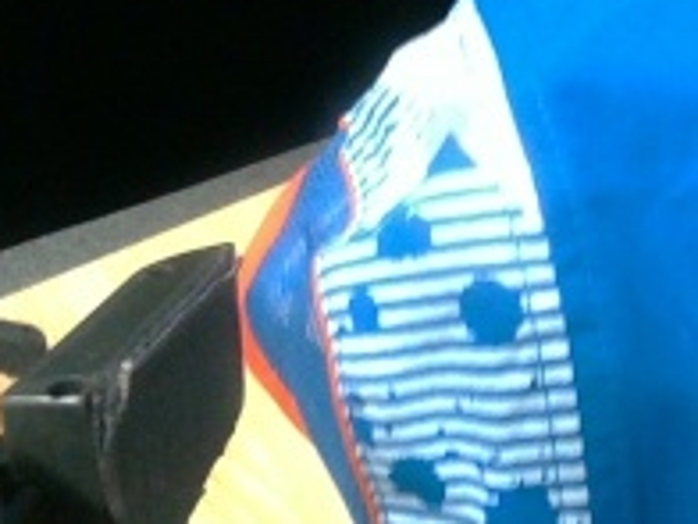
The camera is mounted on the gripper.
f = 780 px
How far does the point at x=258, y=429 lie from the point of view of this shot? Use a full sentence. In this image, the depth of the point at x=258, y=429 is roughly 39.7 centimetres.
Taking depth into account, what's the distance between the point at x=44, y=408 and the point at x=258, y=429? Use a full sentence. The distance from the point at x=44, y=408 to the point at x=258, y=429 is 33.7 centimetres.
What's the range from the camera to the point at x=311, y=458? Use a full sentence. In this image, the depth of the point at x=311, y=458 is roughly 37.7 centimetres.
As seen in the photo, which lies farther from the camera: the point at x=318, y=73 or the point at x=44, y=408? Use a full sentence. For the point at x=318, y=73 versus the point at x=44, y=408, the deeper object is the point at x=318, y=73.
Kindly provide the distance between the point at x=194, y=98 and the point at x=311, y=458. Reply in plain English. Straight-line distance, the point at x=194, y=98 to the point at x=311, y=458: 105.5 centimetres.
